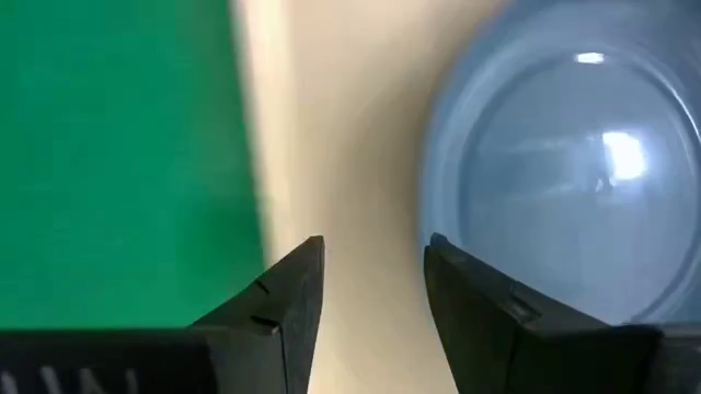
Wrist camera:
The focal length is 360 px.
Which is nearer to the camera, would you say: the spot at pixel [487, 309] or the spot at pixel [211, 304]?
Options: the spot at pixel [211, 304] | the spot at pixel [487, 309]

the spot at pixel [487, 309]

Which is nearer to the camera, would you say: the spot at pixel [67, 158] or the spot at pixel [526, 172]?
Options: the spot at pixel [67, 158] | the spot at pixel [526, 172]

the spot at pixel [67, 158]

Which is nearer to the camera, would you say: the spot at pixel [546, 253] or the spot at pixel [214, 201]?
Options: the spot at pixel [214, 201] | the spot at pixel [546, 253]

the spot at pixel [214, 201]

In three-dimensional space, how far apart are the spot at pixel [67, 158] and the spot at pixel [264, 213]?
Options: 20.9 cm | 9.7 cm

9.7 cm

Tell me how far into the scene the spot at pixel [264, 213] sits, measured from the camera.
Options: 9.2 cm | 18.6 cm

18.6 cm

